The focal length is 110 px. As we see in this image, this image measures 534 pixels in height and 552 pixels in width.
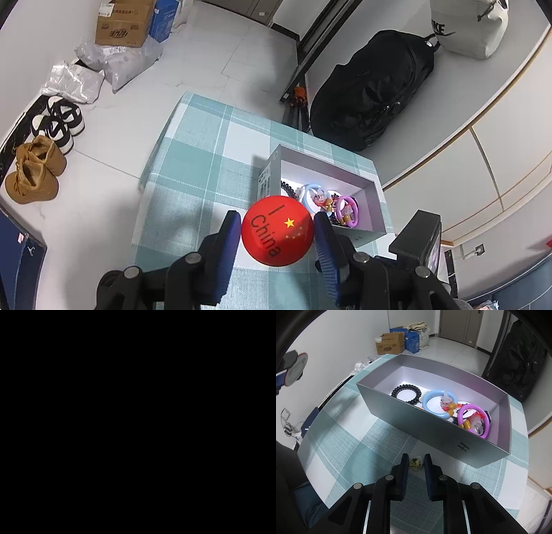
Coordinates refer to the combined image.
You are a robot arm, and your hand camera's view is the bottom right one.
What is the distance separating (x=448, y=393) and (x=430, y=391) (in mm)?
29

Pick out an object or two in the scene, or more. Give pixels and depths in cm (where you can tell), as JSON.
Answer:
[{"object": "purple ring", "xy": [474, 420]}, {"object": "small yellow-white trinket", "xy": [416, 462], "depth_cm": 11.8}, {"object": "grey box", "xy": [431, 430], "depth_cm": 10.2}, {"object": "blue ring", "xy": [439, 403]}, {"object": "black bead bracelet", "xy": [406, 394]}]

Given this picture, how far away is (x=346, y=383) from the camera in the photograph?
20.3 centimetres

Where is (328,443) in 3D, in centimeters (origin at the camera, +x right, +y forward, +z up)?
(-14.9, 13.1, -2.4)

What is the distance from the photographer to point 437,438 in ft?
0.357

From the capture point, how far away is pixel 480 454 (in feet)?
0.290

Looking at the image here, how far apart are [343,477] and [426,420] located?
0.134 metres

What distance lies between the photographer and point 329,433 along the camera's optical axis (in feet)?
0.460

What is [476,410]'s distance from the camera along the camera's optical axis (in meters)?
0.139

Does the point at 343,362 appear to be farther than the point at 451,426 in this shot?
Yes

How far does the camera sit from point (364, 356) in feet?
2.636

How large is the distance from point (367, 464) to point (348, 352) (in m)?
1.060

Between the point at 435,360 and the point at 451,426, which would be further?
the point at 435,360

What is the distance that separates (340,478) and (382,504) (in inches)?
4.21

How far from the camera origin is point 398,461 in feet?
0.411

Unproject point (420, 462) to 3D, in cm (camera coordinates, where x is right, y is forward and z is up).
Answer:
(0.4, 12.1, -3.9)

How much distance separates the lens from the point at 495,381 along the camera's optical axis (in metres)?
0.316

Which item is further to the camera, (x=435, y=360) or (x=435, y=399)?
(x=435, y=399)
